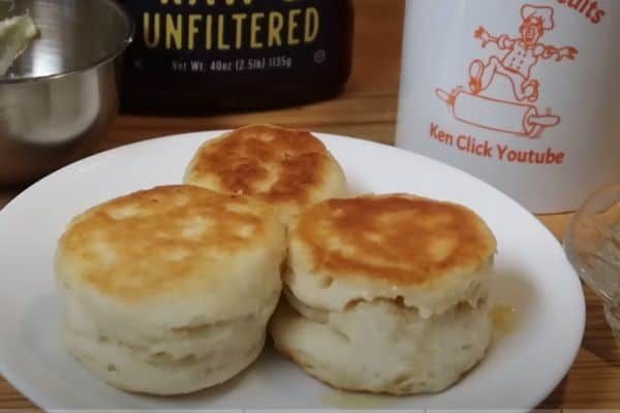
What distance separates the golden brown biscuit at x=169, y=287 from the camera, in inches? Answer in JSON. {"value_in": 18.0}
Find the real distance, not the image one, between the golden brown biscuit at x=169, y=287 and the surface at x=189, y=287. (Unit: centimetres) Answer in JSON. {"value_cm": 0.6}
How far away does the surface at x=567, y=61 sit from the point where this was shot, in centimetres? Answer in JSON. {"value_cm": 57.5}
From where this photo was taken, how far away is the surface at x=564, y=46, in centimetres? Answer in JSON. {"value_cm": 57.1}
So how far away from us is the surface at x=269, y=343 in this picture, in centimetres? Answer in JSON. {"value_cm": 50.2}
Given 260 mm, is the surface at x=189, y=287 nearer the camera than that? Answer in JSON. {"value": false}
